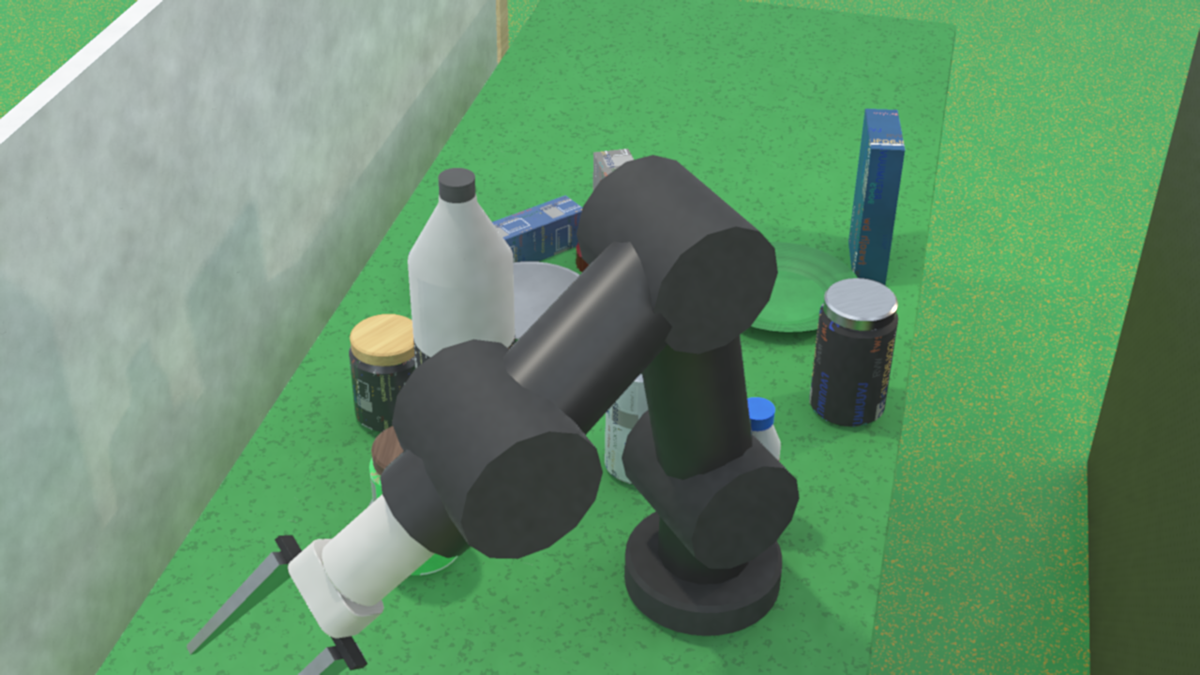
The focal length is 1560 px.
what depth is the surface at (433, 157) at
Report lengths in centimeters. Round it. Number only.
221

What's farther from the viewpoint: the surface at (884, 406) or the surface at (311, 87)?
surface at (311, 87)

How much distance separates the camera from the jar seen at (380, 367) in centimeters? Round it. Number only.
143

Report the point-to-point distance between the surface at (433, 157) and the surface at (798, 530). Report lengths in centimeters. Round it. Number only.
102

